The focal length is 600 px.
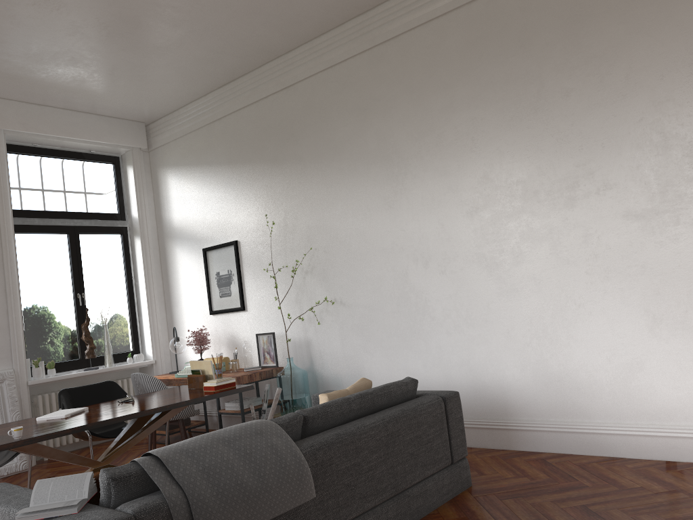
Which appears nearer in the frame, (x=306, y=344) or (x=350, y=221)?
(x=350, y=221)

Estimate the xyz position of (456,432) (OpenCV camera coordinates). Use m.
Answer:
(0.73, 1.06, 3.99)

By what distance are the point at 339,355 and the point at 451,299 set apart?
1414 millimetres

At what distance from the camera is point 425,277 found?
5.31 meters

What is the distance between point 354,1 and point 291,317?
3163 mm

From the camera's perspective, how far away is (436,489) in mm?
3738

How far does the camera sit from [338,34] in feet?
19.1

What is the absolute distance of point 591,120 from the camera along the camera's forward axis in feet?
14.3

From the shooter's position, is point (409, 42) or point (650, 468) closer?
point (650, 468)

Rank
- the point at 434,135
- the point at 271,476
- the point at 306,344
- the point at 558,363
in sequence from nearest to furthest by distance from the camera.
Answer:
1. the point at 271,476
2. the point at 558,363
3. the point at 434,135
4. the point at 306,344

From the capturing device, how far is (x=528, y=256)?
4694 mm

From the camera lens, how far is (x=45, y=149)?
7.23 meters

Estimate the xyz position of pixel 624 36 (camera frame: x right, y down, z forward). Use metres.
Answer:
(1.94, -1.65, 4.18)

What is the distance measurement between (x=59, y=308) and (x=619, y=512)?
631 cm

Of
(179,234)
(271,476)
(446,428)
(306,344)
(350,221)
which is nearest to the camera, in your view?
(271,476)

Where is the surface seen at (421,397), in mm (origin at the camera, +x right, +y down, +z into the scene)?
(499, 820, 3972)

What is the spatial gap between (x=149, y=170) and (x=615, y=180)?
5919 millimetres

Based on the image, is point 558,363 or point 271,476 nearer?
point 271,476

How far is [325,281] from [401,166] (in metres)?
1.42

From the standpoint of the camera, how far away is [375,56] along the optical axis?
556cm

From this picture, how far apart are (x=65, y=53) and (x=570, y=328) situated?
5.14 meters

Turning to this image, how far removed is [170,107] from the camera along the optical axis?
24.4 feet

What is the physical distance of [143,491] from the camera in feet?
8.09
